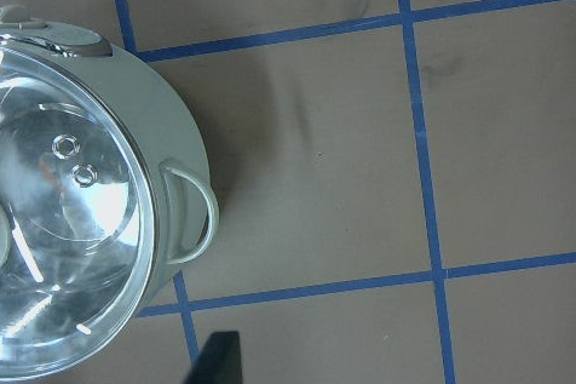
Operator: Estimate the left/right move needed to align the gripper with the lid located at column 63, row 192. (in inches) Return JSON. Count left as positive.
Robot: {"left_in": 10}
Operator: Approach-axis distance from fingertips to the lid located at column 63, row 192, please. (in inches) Return JSON.
Robot: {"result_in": 11}
